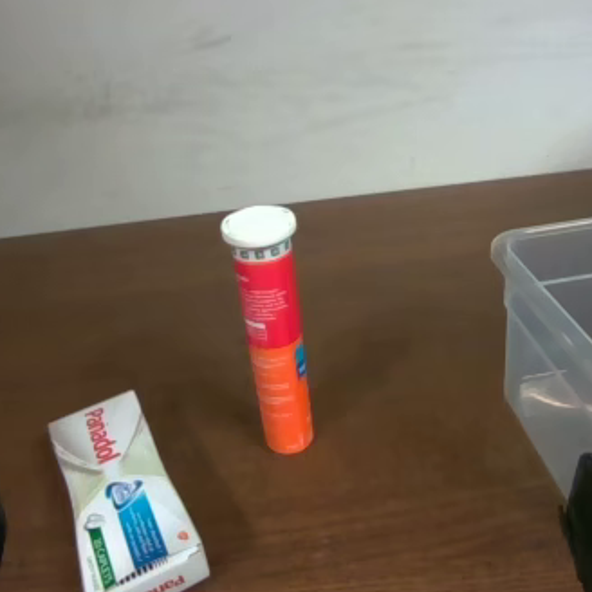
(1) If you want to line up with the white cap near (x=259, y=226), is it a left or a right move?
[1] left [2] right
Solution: [1]
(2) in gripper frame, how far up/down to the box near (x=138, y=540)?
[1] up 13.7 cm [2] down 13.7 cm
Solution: [2]
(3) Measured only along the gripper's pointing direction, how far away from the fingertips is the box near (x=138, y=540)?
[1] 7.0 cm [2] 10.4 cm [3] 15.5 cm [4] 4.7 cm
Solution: [2]
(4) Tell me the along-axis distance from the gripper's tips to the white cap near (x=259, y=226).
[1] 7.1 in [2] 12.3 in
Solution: [1]
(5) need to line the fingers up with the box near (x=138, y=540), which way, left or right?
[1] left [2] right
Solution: [1]
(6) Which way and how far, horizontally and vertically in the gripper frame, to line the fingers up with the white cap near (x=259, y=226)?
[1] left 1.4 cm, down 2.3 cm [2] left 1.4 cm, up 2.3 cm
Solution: [1]
